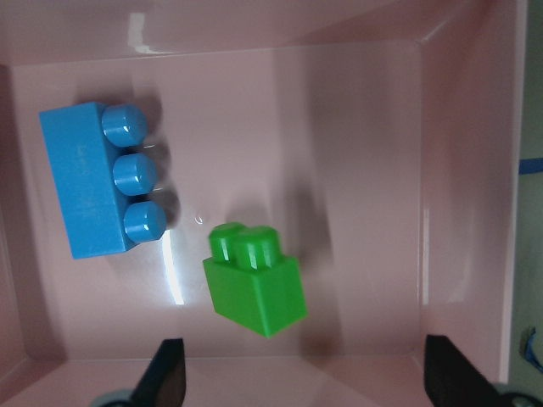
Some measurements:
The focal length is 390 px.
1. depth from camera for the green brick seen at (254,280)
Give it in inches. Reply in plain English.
It's 8.3 inches away.
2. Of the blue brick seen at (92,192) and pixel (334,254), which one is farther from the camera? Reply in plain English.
It's pixel (334,254).
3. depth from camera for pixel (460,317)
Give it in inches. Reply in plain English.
9.0 inches from the camera.
